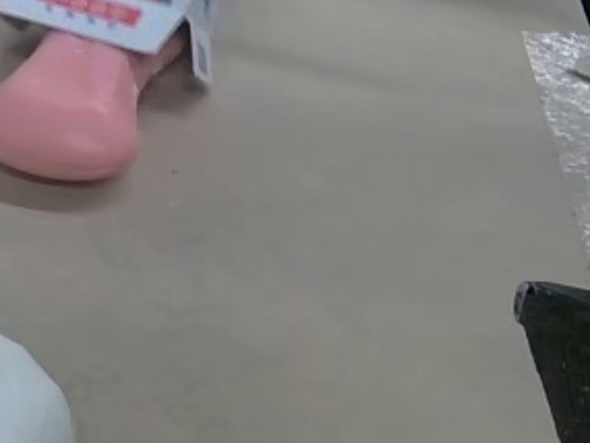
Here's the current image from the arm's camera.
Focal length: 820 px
- Could you work out the distance between the point at (x=278, y=321) and the point at (x=69, y=34) in metres?
= 0.112
- What distance is the point at (x=52, y=164) from the camera at in metres?
= 0.222
- Say the depth of the point at (x=69, y=34). [metres]
= 0.248
